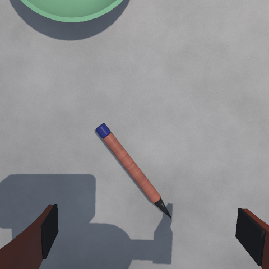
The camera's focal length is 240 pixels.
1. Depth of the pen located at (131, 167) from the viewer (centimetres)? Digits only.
18.8
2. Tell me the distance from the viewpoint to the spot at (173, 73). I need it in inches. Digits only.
7.4
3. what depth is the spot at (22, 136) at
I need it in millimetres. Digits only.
189
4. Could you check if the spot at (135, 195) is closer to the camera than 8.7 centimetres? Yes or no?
No
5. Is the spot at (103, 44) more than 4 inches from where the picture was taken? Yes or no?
Yes
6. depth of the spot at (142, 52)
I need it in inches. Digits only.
7.2
